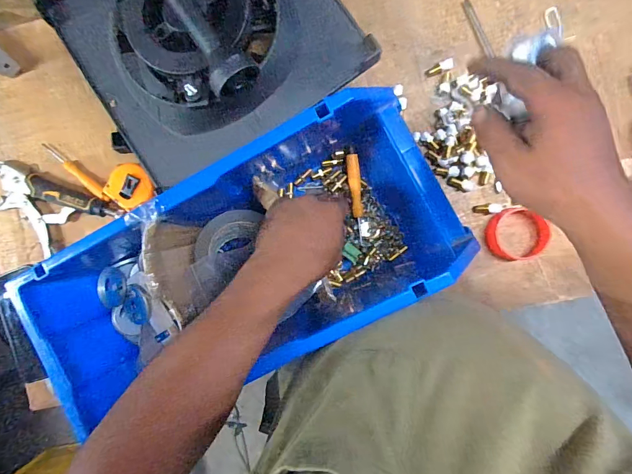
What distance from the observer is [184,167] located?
41.2cm

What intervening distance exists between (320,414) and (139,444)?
0.144 metres

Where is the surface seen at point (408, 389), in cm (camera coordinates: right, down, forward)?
(5.6, 9.4, 23.2)

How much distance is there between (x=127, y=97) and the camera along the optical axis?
1.368ft

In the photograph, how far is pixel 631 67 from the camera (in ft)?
1.614

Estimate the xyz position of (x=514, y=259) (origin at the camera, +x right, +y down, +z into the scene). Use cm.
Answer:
(24.9, 2.8, 49.2)

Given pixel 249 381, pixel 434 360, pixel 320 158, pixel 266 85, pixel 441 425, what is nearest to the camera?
pixel 441 425

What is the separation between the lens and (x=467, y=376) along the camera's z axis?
0.797 feet

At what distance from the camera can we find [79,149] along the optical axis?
51.0 cm

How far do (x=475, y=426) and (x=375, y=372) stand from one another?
6.5 cm

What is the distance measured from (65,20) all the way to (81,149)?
17.1 centimetres

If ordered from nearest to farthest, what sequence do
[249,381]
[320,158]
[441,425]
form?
1. [441,425]
2. [249,381]
3. [320,158]

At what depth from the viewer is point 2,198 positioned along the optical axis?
20.01 inches

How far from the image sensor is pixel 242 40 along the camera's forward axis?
37.6 centimetres

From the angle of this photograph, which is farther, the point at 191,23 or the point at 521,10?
the point at 521,10

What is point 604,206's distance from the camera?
0.254m

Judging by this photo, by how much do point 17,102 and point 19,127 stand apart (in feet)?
0.122

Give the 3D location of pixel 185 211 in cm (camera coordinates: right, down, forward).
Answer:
(-15.0, -2.9, 39.9)

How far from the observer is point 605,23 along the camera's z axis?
1.625 feet

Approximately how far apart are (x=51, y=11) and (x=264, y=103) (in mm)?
289

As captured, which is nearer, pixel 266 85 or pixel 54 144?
pixel 266 85

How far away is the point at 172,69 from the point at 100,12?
5.63 inches

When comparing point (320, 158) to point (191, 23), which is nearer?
point (191, 23)
